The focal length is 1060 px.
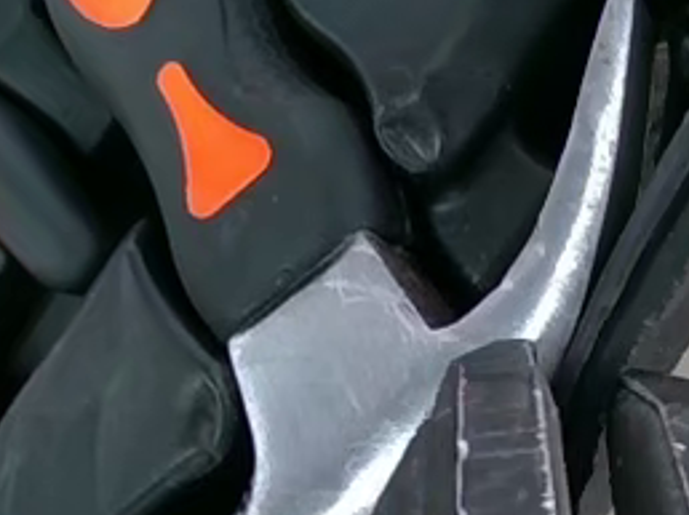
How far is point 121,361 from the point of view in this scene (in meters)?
0.14

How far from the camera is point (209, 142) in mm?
137

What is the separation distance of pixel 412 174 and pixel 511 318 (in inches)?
1.20

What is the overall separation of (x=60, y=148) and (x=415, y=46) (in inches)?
2.37

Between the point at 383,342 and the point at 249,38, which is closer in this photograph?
the point at 383,342

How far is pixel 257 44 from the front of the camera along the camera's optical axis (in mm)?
139

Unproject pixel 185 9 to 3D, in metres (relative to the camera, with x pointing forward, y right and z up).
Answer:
(0.144, -0.020, 0.032)

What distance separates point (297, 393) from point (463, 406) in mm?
38

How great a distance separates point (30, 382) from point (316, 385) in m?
0.05

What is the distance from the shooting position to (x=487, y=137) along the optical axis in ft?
0.41

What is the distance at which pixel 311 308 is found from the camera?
0.404 ft

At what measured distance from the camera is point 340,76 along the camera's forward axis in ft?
0.44

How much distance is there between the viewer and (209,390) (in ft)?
0.44

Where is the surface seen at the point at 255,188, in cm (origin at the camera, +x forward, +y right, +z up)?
(13.3, -1.0, 0.8)

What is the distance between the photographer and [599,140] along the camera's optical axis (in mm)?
101

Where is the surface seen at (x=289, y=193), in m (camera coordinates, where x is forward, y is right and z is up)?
(0.130, -0.006, 0.008)

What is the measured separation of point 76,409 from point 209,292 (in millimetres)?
27

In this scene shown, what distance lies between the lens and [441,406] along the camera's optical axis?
0.09 meters

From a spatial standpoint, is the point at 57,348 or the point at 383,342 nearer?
the point at 383,342

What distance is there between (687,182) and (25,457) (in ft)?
0.32
